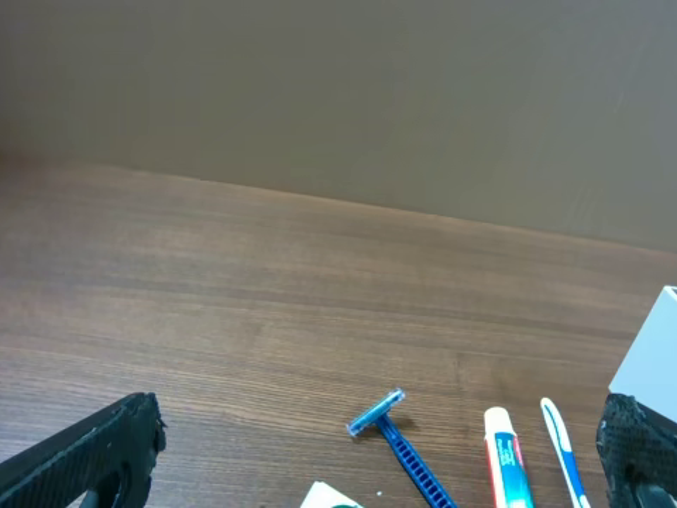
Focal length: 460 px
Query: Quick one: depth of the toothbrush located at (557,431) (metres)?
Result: 0.311
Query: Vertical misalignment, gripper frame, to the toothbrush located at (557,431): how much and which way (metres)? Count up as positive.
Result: -0.173
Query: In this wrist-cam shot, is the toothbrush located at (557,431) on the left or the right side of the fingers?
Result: right
